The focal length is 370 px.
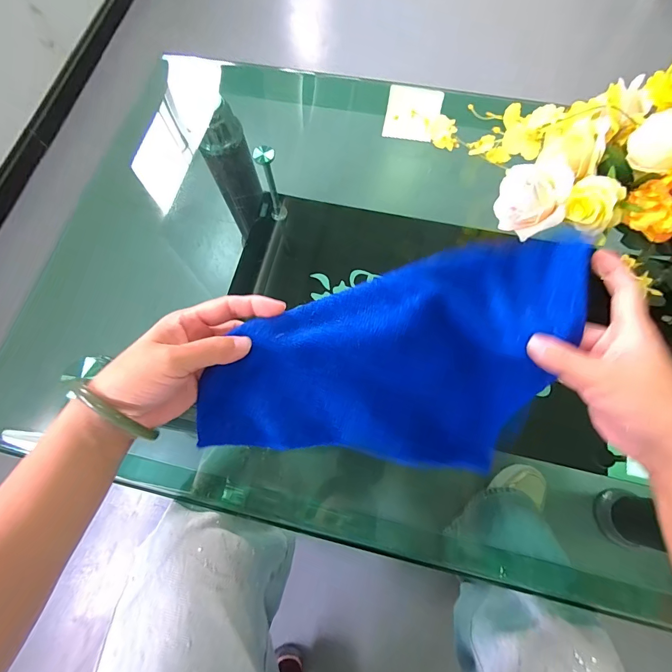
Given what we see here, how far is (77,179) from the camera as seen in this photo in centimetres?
140.0

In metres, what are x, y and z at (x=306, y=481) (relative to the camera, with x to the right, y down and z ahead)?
(-0.069, 0.343, 0.861)

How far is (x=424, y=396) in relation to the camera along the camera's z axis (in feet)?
1.067

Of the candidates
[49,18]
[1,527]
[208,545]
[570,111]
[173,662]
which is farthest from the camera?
[49,18]

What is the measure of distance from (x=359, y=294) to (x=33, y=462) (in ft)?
0.831

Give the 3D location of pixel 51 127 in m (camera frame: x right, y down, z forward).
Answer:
(-0.997, -0.730, 1.282)

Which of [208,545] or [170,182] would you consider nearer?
[208,545]

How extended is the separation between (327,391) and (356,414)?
0.130ft

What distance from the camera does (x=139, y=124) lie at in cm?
160.2

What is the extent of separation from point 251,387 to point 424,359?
0.472 ft

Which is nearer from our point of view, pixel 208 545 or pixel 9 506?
pixel 9 506

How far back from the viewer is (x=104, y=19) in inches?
54.42

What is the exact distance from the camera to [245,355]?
27.1 centimetres

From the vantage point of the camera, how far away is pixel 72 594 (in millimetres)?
758

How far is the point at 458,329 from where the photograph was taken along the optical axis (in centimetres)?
30.5

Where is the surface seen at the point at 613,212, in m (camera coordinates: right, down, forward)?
(0.298, -0.133, 0.394)

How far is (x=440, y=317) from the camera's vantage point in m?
0.302

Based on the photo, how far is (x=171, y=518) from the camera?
0.393m

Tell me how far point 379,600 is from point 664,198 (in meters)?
0.836

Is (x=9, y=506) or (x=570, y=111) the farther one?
(x=570, y=111)

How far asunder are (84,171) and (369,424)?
1637 mm

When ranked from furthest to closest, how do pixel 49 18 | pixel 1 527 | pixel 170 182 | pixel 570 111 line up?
pixel 170 182, pixel 49 18, pixel 570 111, pixel 1 527

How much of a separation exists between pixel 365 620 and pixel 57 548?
0.723m
